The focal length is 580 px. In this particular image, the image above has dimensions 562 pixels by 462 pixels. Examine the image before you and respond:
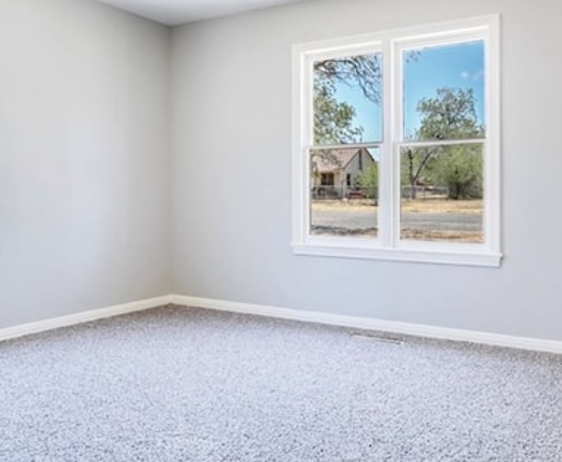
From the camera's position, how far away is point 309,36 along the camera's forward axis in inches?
190

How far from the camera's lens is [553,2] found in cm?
387

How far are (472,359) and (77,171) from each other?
334 centimetres

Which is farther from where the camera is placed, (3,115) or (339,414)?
(3,115)

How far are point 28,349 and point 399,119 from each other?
3.20m

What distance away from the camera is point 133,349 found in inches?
159

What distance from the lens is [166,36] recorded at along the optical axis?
18.2 feet

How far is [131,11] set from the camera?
506 centimetres

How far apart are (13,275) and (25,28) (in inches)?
73.9

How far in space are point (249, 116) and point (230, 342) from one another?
6.70ft

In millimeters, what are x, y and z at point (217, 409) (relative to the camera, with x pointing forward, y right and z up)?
(2951, -319, -878)

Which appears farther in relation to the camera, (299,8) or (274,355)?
(299,8)

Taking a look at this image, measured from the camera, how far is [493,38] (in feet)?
13.4

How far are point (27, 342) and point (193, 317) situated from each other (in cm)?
138

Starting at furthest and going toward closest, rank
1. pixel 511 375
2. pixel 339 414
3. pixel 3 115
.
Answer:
pixel 3 115, pixel 511 375, pixel 339 414

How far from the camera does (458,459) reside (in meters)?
2.44

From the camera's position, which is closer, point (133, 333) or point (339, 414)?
point (339, 414)

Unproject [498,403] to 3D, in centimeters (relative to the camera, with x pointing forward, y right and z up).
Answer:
(307, 110, -87)

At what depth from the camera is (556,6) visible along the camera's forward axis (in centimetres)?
386

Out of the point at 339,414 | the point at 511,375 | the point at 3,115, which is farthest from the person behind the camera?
the point at 3,115

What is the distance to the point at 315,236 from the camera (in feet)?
16.5

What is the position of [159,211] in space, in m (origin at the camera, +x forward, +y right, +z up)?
(5.58, -1.18, 0.20)

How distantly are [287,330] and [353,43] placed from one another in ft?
7.75
